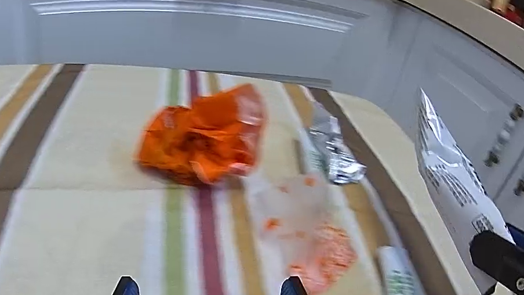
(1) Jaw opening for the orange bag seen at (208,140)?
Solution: 5.0 cm
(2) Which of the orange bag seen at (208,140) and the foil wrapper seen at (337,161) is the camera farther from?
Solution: The foil wrapper
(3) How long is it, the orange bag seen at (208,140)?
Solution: 8.6 cm
